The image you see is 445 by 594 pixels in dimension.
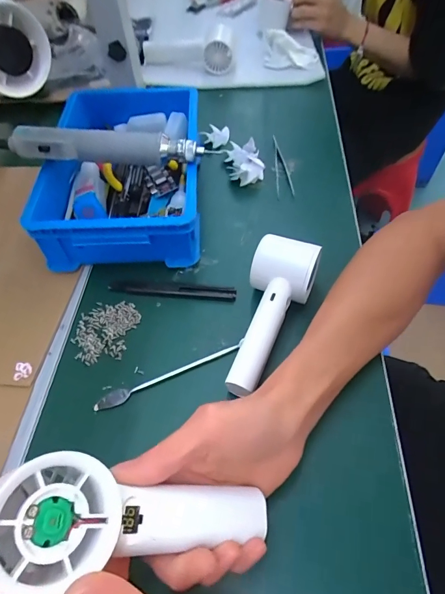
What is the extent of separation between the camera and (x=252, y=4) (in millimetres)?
803

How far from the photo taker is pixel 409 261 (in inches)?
12.23

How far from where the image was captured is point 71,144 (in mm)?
375

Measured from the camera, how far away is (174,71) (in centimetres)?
65.1

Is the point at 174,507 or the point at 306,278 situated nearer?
the point at 174,507

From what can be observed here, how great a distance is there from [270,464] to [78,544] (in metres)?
0.126

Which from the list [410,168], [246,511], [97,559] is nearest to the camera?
[97,559]

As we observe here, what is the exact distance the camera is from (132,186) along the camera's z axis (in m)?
0.422

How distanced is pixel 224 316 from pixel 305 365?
0.375 feet

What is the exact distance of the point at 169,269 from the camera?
0.405 m

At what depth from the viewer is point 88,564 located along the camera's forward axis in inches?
6.60

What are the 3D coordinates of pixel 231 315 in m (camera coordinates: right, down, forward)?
(0.009, 0.018, 0.369)

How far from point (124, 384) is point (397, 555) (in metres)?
0.264

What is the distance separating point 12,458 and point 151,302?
178 mm

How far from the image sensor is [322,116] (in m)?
0.611

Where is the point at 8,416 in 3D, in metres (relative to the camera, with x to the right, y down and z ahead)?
(-0.184, 0.103, 0.320)

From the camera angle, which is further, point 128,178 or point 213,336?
point 128,178

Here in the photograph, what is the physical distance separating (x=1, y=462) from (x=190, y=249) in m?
0.259

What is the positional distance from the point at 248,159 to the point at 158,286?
0.210m

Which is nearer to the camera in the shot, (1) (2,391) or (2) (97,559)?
(2) (97,559)

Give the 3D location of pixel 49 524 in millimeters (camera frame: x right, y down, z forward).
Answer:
(-78, 103, 168)

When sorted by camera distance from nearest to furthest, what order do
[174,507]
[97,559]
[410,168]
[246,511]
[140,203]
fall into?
[97,559] < [174,507] < [246,511] < [140,203] < [410,168]

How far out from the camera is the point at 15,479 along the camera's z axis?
0.540 ft
